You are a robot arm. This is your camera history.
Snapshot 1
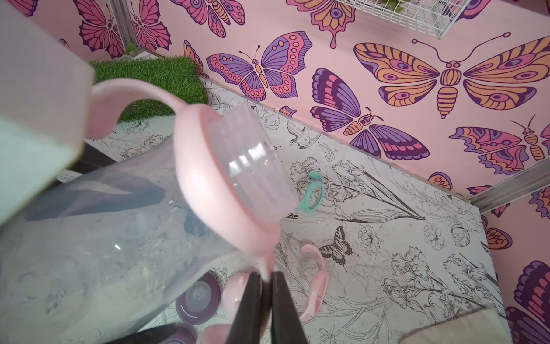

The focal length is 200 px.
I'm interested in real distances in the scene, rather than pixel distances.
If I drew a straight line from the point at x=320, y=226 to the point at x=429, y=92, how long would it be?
38.9 centimeters
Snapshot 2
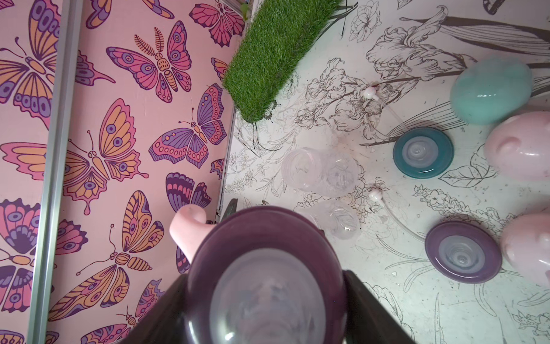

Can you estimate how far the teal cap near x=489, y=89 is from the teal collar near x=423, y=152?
8.5 centimeters
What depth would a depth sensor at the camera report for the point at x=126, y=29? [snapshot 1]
64.7 centimeters
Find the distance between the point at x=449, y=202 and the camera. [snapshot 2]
28.6 centimeters
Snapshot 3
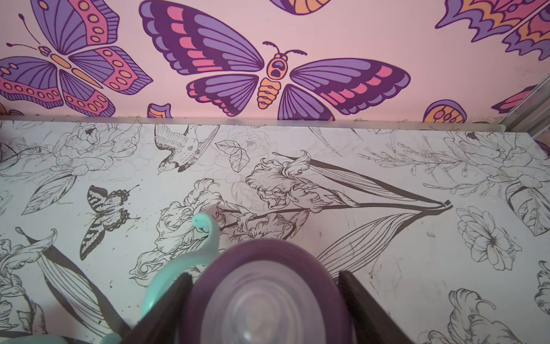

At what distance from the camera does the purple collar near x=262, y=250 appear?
8.1 centimeters
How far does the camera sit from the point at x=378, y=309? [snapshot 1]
39.7 centimeters
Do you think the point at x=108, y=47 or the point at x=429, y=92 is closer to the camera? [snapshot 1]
The point at x=429, y=92
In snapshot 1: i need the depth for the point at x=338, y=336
36.0 centimeters
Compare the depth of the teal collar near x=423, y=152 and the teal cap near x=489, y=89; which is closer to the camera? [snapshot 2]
The teal cap
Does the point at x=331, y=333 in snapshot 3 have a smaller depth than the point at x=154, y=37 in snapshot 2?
Yes
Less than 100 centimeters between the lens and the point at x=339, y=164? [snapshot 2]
Yes
